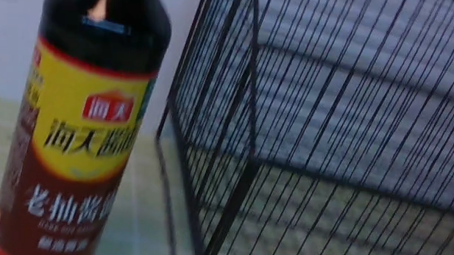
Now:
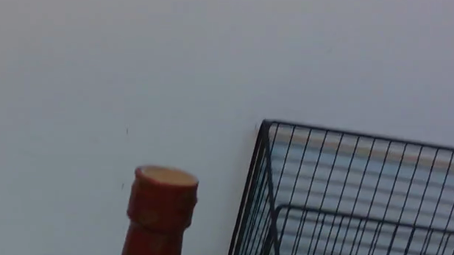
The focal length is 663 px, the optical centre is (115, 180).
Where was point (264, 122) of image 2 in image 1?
out of view
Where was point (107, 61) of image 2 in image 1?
out of view
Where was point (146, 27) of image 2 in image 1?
out of view
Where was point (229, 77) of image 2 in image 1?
out of view
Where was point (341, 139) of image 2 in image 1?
out of view
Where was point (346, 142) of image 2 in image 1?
out of view
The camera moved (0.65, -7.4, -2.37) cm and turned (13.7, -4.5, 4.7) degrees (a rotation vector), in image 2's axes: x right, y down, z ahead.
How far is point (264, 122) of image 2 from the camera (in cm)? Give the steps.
Same point in image 1: out of view, so can't triangulate
Estimated depth ≈ 52.6 cm
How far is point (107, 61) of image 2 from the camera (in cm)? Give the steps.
Same point in image 1: out of view, so can't triangulate
Estimated depth ≈ 51.4 cm
